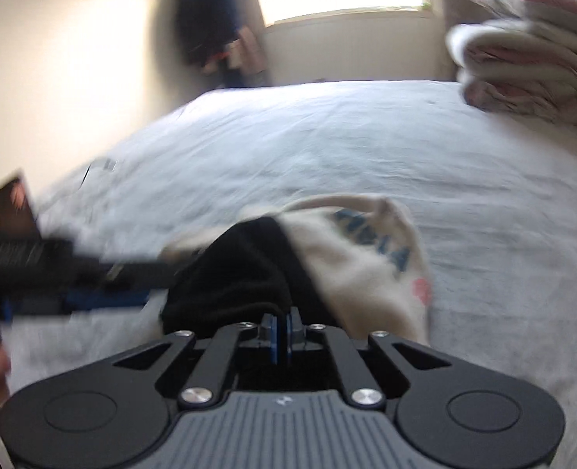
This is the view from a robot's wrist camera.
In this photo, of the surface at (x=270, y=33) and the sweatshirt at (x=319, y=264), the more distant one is the surface at (x=270, y=33).
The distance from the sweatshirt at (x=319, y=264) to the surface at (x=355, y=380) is 113 mm.
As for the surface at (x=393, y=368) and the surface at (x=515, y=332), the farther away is the surface at (x=515, y=332).
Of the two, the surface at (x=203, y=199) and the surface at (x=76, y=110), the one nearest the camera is the surface at (x=203, y=199).
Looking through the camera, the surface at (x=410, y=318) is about 149 mm away.
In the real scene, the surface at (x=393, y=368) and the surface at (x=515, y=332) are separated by 190 mm, point to point.
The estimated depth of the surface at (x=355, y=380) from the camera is 63 mm.
